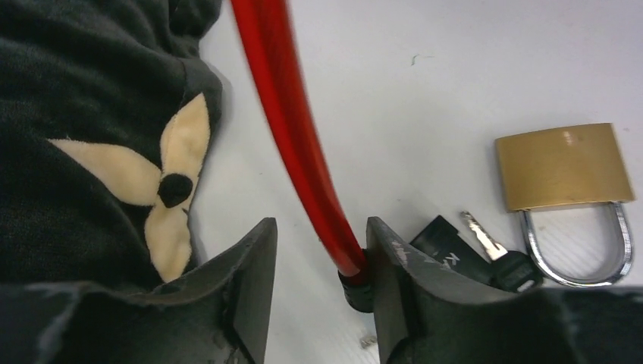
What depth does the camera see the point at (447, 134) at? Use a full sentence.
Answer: From the lens, the point at (447, 134) is about 244 millimeters away.
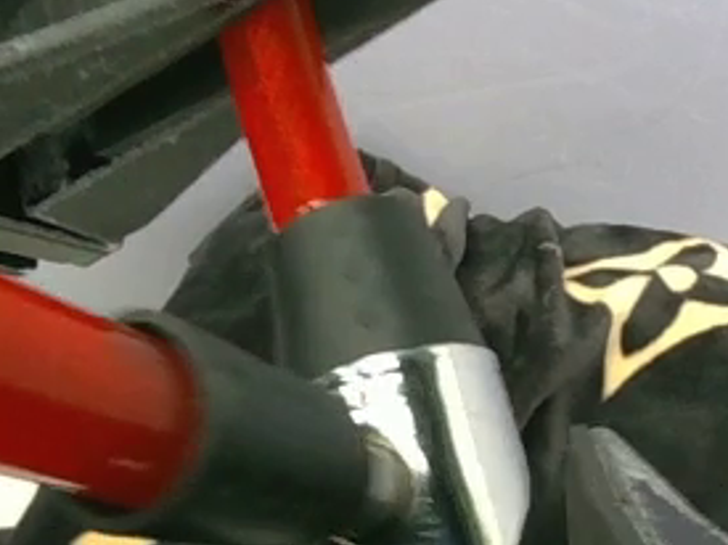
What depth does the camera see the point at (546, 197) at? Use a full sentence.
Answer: From the lens, the point at (546, 197) is about 816 millimeters away.
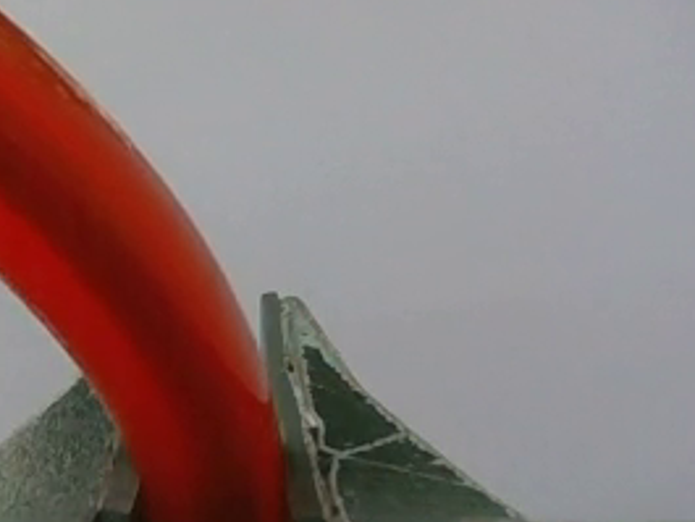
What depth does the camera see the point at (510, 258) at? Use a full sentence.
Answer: From the lens, the point at (510, 258) is about 890 millimeters away.
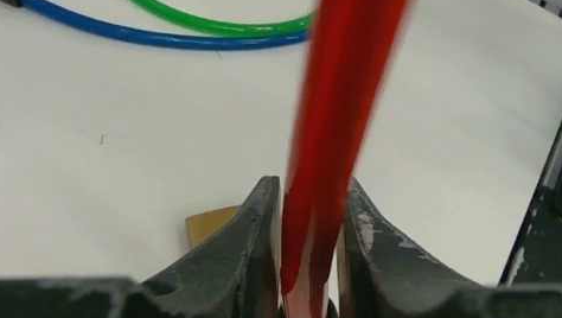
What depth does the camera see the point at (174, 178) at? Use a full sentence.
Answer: From the lens, the point at (174, 178) is about 390 millimeters away.
